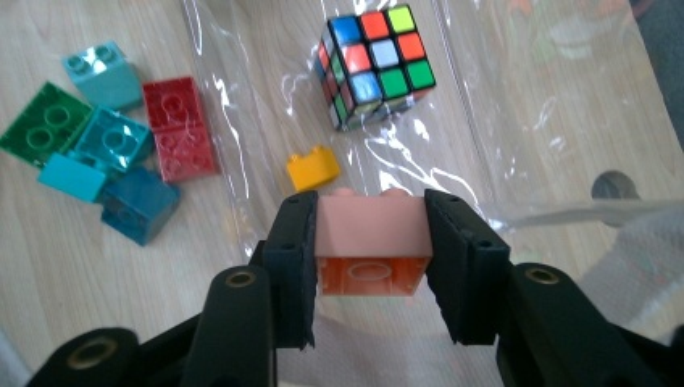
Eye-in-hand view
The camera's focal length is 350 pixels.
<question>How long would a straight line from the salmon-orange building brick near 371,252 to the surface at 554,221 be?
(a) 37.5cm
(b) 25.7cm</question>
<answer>(b) 25.7cm</answer>
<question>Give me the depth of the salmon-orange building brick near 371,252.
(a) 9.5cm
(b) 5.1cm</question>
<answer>(a) 9.5cm</answer>
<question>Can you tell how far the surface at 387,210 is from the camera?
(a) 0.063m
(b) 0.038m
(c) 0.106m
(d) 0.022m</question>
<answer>(c) 0.106m</answer>
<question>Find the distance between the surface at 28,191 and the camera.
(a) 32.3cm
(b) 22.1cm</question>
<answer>(b) 22.1cm</answer>
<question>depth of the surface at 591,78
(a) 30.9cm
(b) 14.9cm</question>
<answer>(a) 30.9cm</answer>
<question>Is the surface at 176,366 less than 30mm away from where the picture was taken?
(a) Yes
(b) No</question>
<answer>(b) No</answer>
